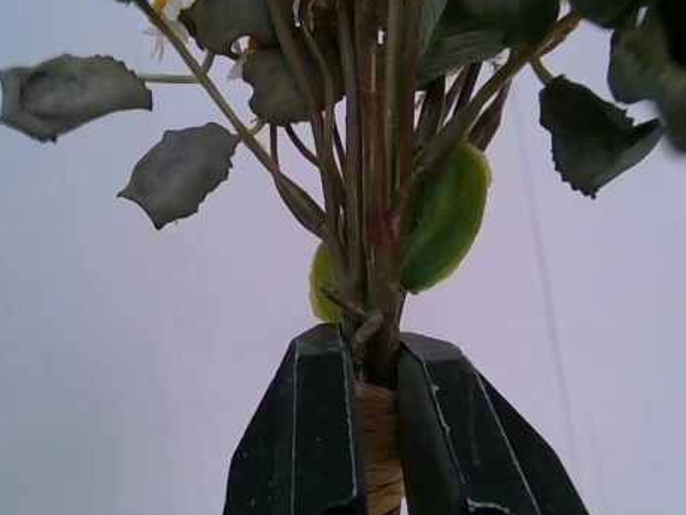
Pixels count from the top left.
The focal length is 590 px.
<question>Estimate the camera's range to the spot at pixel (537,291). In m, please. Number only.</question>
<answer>0.550</answer>
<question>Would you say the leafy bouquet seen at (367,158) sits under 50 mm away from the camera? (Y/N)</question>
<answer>N</answer>
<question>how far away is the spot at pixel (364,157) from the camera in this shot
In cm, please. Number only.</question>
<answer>10.3</answer>
